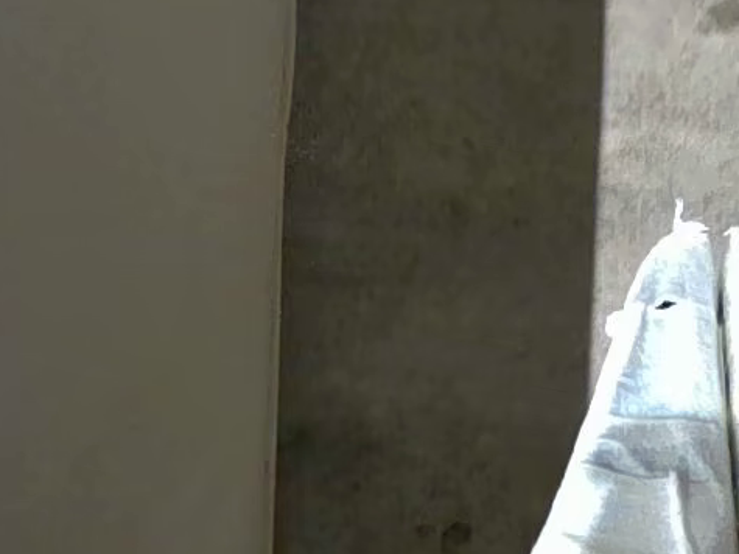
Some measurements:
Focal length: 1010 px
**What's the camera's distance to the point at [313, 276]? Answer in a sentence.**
That's 59.4cm.

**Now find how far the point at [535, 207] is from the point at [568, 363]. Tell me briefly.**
9.0cm or so.

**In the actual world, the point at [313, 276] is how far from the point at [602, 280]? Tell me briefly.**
Best guess: 16.3cm.

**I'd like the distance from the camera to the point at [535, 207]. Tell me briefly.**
Depth: 56.6cm.

